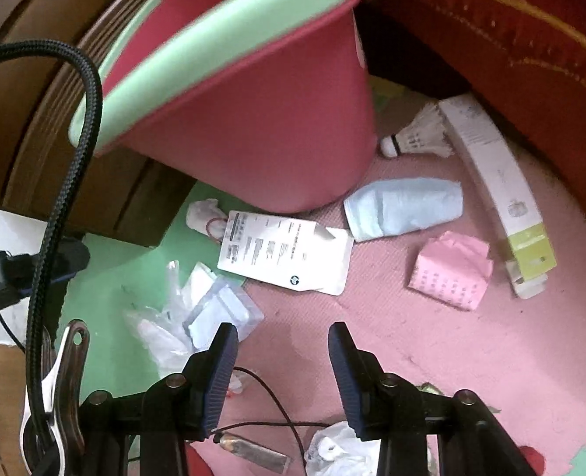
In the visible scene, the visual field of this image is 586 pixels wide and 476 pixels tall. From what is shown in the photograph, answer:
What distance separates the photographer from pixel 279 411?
0.288 m

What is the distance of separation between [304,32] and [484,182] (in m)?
0.237

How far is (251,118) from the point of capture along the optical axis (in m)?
0.152

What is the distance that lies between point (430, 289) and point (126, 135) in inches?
11.50

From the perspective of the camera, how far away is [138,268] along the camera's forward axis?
16.45 inches

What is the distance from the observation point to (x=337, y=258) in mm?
290

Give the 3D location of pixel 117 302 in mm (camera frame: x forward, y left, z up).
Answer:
(424, 337, -118)

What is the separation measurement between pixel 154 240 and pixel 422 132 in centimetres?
42.2

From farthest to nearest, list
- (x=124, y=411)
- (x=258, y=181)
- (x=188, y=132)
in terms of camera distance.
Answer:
(x=258, y=181)
(x=188, y=132)
(x=124, y=411)

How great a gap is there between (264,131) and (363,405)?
161mm

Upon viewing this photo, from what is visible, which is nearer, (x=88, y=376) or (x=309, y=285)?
(x=309, y=285)

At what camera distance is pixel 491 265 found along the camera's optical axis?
0.730 feet

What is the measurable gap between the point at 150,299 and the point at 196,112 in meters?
0.361

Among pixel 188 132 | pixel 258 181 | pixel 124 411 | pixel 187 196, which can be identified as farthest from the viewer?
pixel 187 196

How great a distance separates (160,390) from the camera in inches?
2.67

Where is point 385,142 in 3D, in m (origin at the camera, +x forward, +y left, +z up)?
(0.303, -0.114, 0.118)

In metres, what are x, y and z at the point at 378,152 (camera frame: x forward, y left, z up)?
(0.319, -0.109, 0.110)

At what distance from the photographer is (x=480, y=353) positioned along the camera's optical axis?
21.8 cm

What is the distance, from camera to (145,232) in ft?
1.239

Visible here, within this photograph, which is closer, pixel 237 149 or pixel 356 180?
pixel 237 149

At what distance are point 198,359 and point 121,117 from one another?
12.9cm

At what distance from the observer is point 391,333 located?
0.266 meters

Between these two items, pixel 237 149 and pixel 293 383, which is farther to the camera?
pixel 293 383
